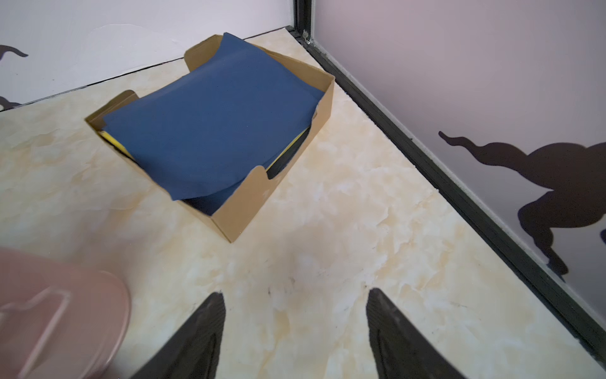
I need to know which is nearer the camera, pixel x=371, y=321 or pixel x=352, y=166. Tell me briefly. Pixel x=371, y=321, by the look of it.
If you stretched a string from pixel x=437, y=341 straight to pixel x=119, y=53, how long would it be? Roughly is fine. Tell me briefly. 60 centimeters
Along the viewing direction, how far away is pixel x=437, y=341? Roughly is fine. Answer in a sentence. The camera is 17 centimeters from pixel x=437, y=341.
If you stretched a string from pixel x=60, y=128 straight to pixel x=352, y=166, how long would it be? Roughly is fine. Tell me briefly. Looks like 42 centimeters.
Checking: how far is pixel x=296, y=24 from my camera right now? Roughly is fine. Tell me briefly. Around 48 centimeters.
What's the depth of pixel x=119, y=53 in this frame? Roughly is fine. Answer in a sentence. It's roughly 39 centimeters from the lens.
